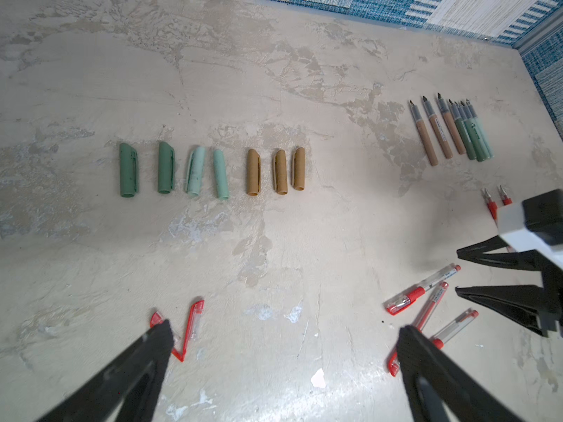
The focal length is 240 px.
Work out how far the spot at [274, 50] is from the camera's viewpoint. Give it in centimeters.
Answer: 37.8 cm.
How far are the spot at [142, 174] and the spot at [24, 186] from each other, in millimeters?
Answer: 106 mm.
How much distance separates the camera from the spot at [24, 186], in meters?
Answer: 0.240 m.
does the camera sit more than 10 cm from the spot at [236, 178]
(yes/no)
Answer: Yes.
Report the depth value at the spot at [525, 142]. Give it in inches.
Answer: 20.2 in.
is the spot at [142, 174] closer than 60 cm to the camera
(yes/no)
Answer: Yes.
